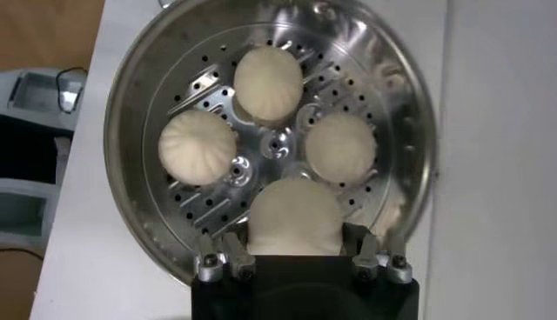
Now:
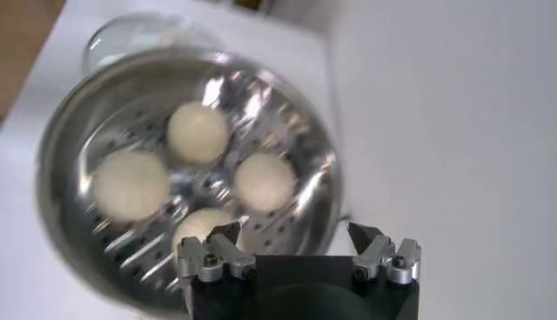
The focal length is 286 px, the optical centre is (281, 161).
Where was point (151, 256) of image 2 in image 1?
[217, 219]
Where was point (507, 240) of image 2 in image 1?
out of view
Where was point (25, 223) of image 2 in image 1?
hidden
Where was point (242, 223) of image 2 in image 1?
[310, 190]
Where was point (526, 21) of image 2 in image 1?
out of view
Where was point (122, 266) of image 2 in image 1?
[192, 224]
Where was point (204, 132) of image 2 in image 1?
[272, 89]
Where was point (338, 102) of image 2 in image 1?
[451, 19]
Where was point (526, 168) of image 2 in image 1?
out of view
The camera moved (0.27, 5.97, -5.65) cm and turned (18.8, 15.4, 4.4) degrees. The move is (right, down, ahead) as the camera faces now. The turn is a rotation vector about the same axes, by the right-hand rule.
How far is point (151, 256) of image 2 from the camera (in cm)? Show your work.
Match in image 1: (217, 219)
Lens distortion: small
Without the rotation = (217, 219) rotated by (-18.8, -15.4, -4.4) degrees = (122, 352)
Parallax in y = 352 - 256 = 96 px
Pixels from centre = 352 - 161 = 191 px
Depth = (focal length × move down - pixels from centre × move ahead) / parallax = (286 × 5.97 - 191 × (-5.65)) / 96 = (1707.42 - (-1079.15)) / 96 = 2786.57 / 96 = 29.0 cm
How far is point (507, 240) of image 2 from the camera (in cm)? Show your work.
Match in image 1: out of view, so can't triangulate
Depth by eye ≈ 30.5 cm
